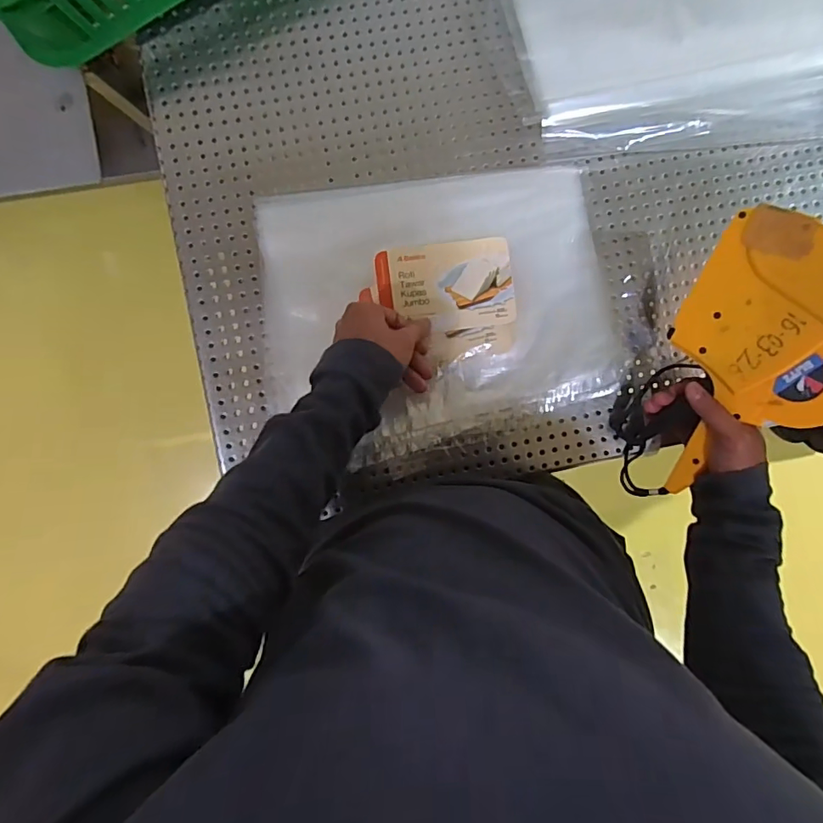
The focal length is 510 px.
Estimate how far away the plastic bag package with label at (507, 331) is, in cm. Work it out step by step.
Endpoints: (262, 311), (655, 311)
Physical size ≈ 38.7 cm
Apparent size = 655 - 262 = 393 px
Distance = focal length × physical size / apparent size = 510 × 38.7 / 393 = 50.2 cm
